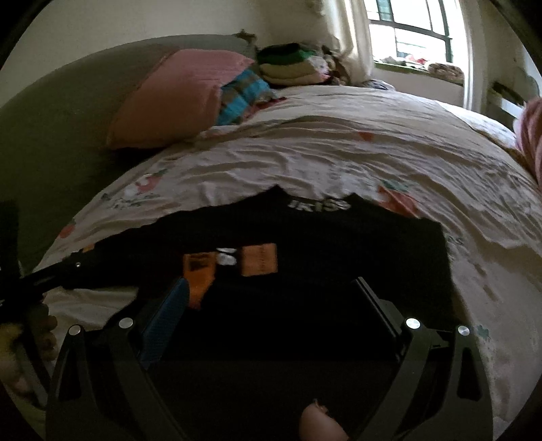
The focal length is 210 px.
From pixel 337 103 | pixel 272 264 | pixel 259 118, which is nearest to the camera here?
pixel 272 264

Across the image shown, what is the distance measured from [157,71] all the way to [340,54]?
82.88 inches

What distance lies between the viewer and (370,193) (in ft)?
1.08

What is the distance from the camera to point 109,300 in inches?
8.97

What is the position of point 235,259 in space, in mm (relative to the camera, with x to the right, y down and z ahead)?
(-43, 46, 258)

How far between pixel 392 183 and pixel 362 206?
0.348ft

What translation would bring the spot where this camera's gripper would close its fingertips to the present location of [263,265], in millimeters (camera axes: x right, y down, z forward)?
(-8, 15, 118)

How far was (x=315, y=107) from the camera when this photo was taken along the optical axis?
32.21 inches

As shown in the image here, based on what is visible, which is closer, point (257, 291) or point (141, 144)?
point (257, 291)

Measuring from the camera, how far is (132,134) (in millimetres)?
575

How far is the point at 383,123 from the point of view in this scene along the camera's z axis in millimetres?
577

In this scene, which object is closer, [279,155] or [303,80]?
[279,155]

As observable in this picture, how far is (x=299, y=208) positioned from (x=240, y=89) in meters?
0.64

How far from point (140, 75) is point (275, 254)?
3.182ft

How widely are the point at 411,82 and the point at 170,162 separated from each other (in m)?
2.77

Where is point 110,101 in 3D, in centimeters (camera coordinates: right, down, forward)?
(-63.3, -48.0, 53.2)

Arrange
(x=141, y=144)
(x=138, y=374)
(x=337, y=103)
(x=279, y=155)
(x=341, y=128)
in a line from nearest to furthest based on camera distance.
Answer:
(x=138, y=374) < (x=279, y=155) < (x=341, y=128) < (x=141, y=144) < (x=337, y=103)

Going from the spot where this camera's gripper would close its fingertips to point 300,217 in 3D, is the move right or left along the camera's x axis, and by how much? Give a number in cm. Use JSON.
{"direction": "right", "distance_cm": 4.3}

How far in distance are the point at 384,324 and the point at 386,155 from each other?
43.3 cm

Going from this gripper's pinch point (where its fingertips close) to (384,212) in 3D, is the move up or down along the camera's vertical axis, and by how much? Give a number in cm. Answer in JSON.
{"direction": "up", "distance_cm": 5.1}

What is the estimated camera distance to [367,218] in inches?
10.80

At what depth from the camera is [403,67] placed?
5.172 ft

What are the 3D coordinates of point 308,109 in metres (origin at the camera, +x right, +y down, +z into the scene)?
(0.167, -0.490, 0.799)

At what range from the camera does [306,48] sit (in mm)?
1288

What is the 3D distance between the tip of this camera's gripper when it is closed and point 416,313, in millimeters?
163

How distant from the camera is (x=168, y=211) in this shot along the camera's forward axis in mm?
379
